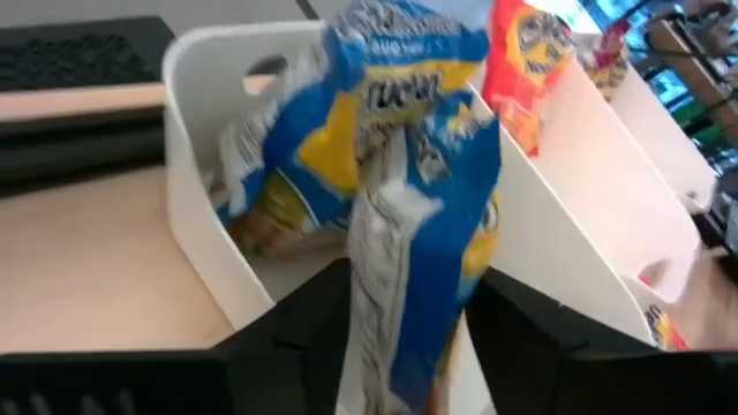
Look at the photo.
Operator: Which one is more distant from the lens: the blue packet at (403, 197) or pixel (162, 74)?
Robot: Pixel (162, 74).
Operator: Check: pixel (183, 224) nearer than 0.2 meters to camera? Answer yes or no.
Robot: Yes.
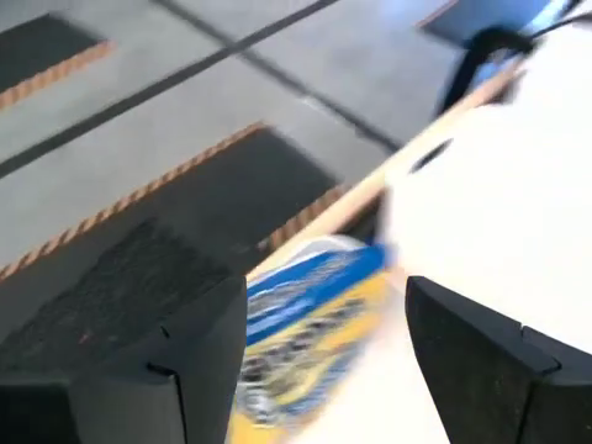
Operator: Which one is more distant from the lens: the packet at (305, 323) or pixel (475, 77)?
Robot: Pixel (475, 77).
Operator: Check: pixel (433, 86) nearer than 3 meters to camera? Answer yes or no.
Robot: Yes.
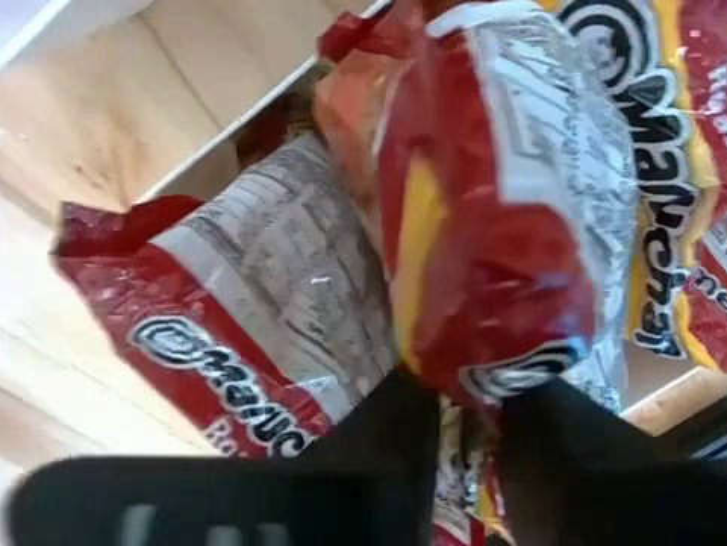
Operator: Which one is more distant from the lens: pixel (159, 88) or the dark red packet at (502, 213)?
Robot: Pixel (159, 88).
Operator: Check: pixel (235, 314) nearer than 0.18 meters to camera? Answer yes or no.
Robot: Yes.
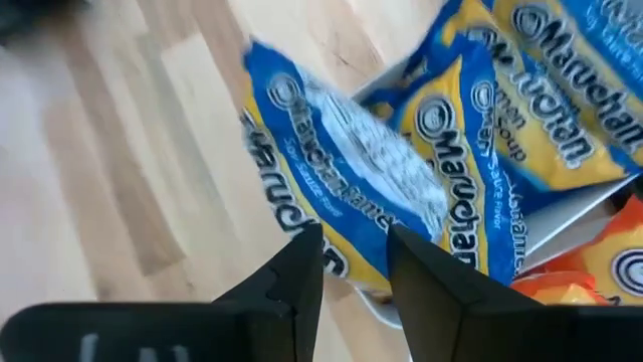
Operator: Which one is more distant from the lens: the blue packet at (346, 205) or pixel (271, 246)?
Robot: Pixel (271, 246).
Operator: Check: pixel (342, 337) nearer than 0.12 meters to camera? Answer yes or no.
Robot: No.
